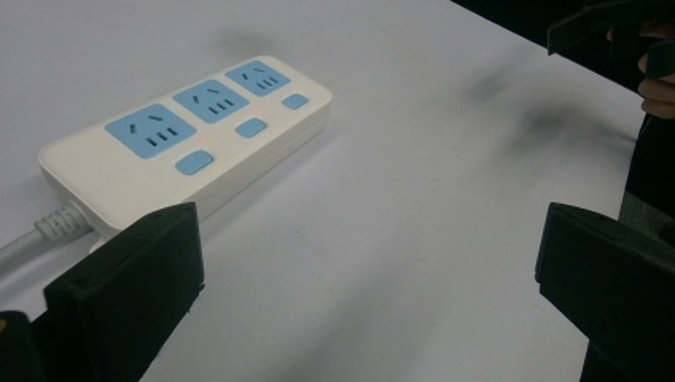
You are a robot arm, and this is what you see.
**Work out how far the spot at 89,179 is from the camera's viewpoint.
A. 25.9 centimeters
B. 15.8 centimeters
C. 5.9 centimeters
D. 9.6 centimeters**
B.

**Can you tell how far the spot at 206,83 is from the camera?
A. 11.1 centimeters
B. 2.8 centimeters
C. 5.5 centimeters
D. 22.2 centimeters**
D.

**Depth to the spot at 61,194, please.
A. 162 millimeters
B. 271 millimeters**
A.

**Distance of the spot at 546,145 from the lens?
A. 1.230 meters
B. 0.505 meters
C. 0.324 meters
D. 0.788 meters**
C.

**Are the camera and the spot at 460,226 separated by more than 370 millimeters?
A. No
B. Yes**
A.

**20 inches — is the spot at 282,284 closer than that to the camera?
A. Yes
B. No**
A.

